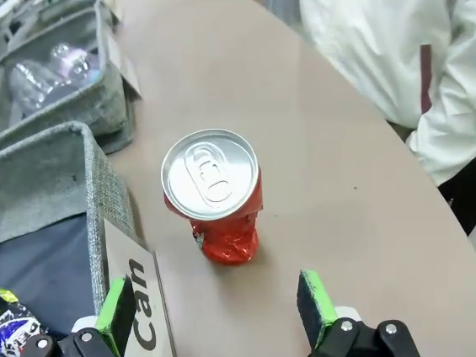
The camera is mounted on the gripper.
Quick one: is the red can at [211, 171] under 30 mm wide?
no
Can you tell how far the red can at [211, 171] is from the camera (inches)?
6.2
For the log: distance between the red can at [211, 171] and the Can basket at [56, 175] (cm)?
20.9
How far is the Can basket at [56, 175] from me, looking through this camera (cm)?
29.2
